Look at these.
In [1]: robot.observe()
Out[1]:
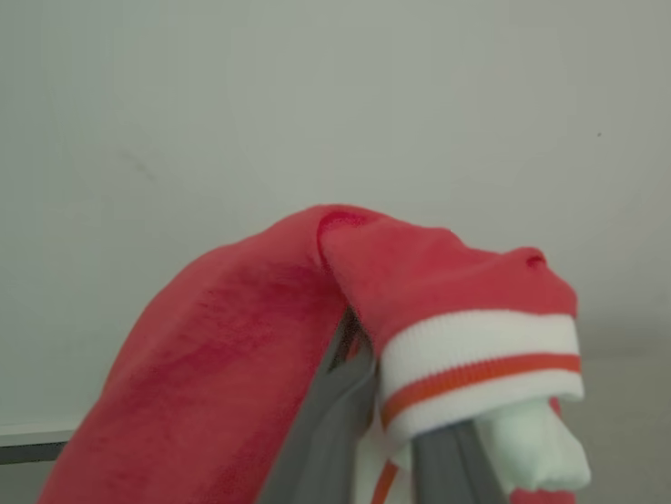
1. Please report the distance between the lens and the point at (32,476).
60.8 cm
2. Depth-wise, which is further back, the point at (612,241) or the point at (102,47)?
the point at (612,241)
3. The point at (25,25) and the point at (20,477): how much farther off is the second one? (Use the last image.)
23.9 cm
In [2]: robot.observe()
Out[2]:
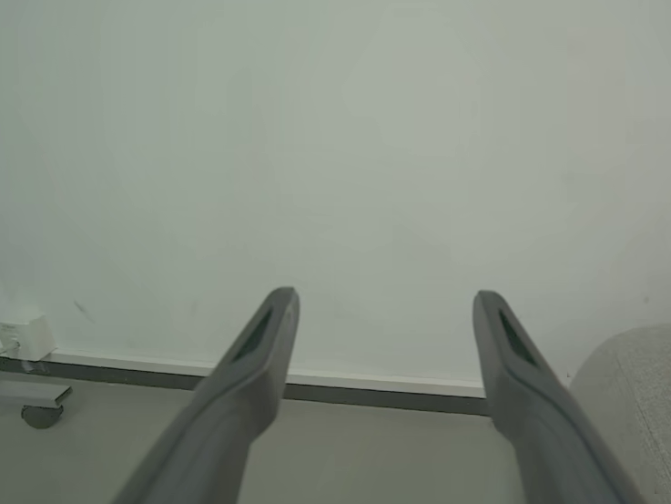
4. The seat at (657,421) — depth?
29.7 cm
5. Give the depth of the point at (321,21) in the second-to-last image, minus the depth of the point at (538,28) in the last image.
-12.8 cm
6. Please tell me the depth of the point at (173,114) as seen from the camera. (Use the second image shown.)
70.8 cm
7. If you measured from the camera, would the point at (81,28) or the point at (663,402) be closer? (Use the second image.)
the point at (663,402)
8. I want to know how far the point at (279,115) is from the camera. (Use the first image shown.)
42.5 cm
